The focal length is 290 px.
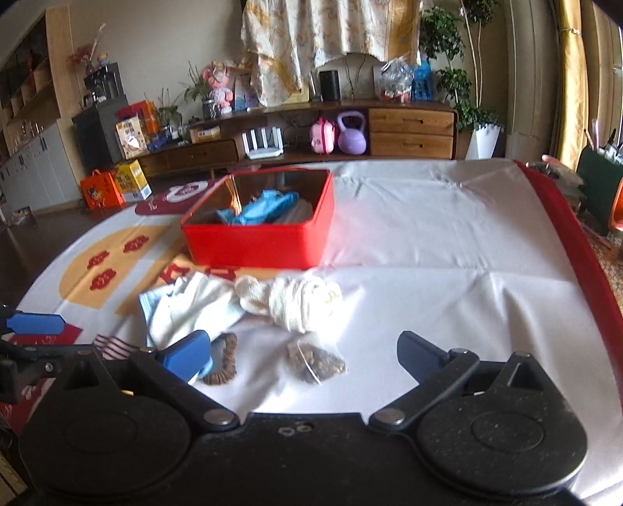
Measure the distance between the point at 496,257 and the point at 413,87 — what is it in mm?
1662

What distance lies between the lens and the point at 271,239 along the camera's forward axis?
1.071 ft

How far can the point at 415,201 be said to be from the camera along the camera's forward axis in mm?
453

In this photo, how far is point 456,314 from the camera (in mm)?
260

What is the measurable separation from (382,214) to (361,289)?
173 millimetres

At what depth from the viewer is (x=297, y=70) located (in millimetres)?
1497

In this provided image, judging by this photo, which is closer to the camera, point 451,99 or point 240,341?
point 240,341

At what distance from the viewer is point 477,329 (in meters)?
0.24

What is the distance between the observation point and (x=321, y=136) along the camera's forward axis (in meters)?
1.60

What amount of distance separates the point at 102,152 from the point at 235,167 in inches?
50.08

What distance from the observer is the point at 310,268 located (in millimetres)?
343

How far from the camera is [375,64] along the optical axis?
1.49m

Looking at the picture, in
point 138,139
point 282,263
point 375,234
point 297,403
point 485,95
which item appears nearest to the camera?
point 297,403

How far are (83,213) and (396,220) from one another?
2798 millimetres

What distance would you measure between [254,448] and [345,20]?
191.3cm

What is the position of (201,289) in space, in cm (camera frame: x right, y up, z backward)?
(-11.0, -2.5, -29.0)

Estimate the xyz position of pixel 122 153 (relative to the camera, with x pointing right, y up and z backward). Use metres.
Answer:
(-1.510, 0.924, -1.912)

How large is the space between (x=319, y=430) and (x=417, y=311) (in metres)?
0.25

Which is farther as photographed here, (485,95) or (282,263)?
(485,95)

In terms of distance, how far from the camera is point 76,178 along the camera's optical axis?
2.11 meters

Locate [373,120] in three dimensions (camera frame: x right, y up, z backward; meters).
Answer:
(0.381, 0.807, -1.449)

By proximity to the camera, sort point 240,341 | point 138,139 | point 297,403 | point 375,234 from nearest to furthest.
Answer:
point 297,403 < point 240,341 < point 375,234 < point 138,139
